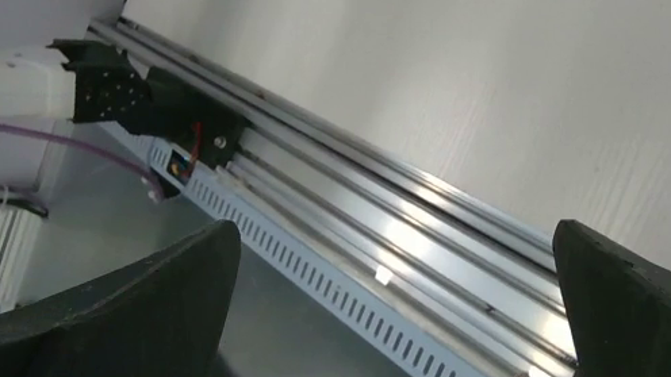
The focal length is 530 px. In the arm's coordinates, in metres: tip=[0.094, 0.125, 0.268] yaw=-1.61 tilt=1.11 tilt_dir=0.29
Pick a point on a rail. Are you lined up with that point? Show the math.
Rail: at (382, 216)
Spot straight below the gripper: (598, 227)
Error right in the image ≈ -0.185 m
Error up in the image ≈ 0.009 m
Image right, in the arm's axes = (cos(yaw), sin(yaw)) = (cos(-1.61), sin(-1.61)) = (-0.039, -0.999)
Image up, in the arm's axes = (-sin(yaw), cos(yaw)) = (0.999, -0.039)
Move = error right × image right + error up × image up = -0.185 × (-0.039, -0.999) + 0.009 × (0.999, -0.039) = (0.016, 0.184) m
Target = tip + move = (0.094, 0.125) + (0.016, 0.184) = (0.110, 0.309) m
Length of the move = √(0.016² + 0.184²) = 0.185 m
Lined up (within 0.02 m)? 0.185 ≥ 0.02, so no
